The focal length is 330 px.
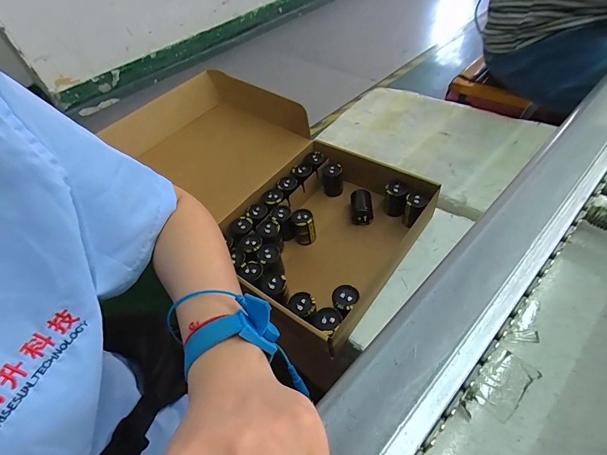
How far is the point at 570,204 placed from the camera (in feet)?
0.788

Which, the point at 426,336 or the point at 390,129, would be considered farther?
the point at 390,129

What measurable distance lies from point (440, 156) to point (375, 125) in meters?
0.164

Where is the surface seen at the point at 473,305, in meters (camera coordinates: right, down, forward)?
(0.100, 0.046, 0.196)

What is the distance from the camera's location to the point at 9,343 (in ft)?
0.536

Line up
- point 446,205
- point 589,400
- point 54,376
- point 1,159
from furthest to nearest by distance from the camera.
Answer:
point 446,205, point 589,400, point 54,376, point 1,159

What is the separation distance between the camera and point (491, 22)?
2.902ft

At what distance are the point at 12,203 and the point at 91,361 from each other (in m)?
0.094

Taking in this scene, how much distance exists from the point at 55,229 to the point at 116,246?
9.3 cm

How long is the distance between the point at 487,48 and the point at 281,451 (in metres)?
1.053

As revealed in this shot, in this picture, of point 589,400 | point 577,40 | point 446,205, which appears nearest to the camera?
point 589,400

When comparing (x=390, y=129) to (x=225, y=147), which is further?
(x=225, y=147)

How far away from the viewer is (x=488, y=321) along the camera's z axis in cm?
19.4

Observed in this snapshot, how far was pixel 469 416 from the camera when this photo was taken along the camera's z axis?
258 millimetres

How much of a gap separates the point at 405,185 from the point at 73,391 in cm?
49.3

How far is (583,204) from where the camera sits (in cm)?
24.6

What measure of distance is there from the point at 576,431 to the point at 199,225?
0.336 metres

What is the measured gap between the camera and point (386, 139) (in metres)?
0.702

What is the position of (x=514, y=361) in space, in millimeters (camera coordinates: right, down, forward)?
(177, 113, 280)

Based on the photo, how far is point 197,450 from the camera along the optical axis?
0.125m

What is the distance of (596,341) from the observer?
11.13 inches

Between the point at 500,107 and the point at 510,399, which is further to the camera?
the point at 500,107

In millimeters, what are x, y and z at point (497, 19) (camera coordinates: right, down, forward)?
(505, -543, 870)
